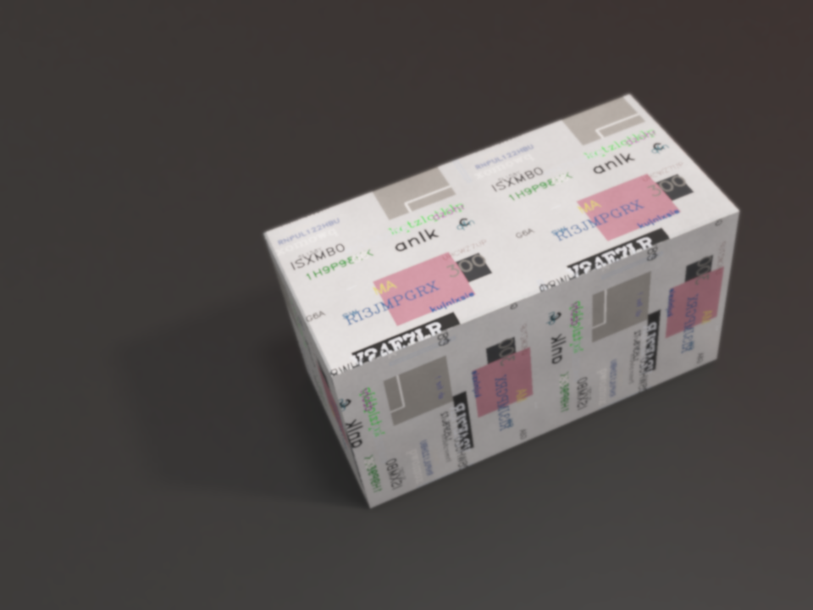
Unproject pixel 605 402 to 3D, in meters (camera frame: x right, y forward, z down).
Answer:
(0.066, 0.360, 0.032)

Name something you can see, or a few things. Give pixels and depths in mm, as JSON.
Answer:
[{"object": "box", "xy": [506, 293], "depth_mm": 305}]

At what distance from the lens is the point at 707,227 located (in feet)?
1.034

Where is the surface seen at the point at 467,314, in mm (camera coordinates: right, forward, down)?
(17, 302, 3)

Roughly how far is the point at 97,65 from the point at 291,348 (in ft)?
0.711

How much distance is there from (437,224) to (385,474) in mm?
80

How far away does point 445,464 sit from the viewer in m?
0.348

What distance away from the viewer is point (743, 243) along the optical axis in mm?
403

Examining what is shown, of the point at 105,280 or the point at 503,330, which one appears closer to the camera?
the point at 503,330

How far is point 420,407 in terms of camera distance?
1.052 ft

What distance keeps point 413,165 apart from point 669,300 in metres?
0.154

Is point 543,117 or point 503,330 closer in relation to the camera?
point 503,330

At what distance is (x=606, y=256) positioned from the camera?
0.309 metres

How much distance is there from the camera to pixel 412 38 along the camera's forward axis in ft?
1.676

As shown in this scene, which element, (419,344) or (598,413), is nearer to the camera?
(419,344)

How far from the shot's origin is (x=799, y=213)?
0.409 meters

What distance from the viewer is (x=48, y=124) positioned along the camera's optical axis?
1.649 feet

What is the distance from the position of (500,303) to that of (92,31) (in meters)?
0.337
